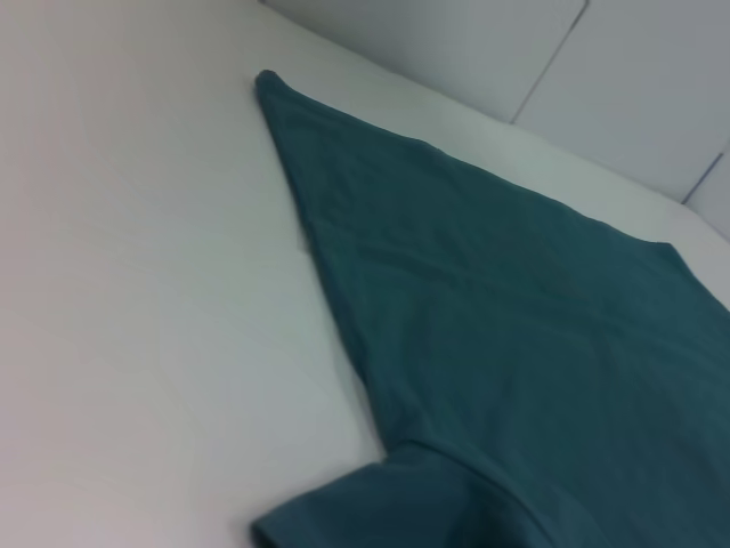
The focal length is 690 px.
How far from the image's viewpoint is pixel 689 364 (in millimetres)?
530

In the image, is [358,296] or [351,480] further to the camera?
[358,296]

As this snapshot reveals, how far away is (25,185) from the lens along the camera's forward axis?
0.32 m

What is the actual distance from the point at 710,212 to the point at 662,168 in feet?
0.36

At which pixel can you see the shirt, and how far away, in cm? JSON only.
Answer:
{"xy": [513, 319], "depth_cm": 44.9}

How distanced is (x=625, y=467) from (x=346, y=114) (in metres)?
0.39

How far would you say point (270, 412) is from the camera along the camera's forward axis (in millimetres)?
272

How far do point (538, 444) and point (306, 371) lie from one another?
12.1 centimetres

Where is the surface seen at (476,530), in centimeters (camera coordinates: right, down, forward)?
(4.5, 9.6, 26.7)

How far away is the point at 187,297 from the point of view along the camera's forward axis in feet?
1.00

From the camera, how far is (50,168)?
33.9 centimetres

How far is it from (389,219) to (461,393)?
0.568 feet

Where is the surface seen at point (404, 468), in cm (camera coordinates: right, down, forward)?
(1.9, 7.6, 27.7)

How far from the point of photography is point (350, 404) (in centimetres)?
30.1

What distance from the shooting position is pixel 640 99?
3.451 feet

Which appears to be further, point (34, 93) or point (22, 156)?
point (34, 93)

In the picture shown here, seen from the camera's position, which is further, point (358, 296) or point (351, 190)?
point (351, 190)

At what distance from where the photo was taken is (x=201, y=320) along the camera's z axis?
0.30 m
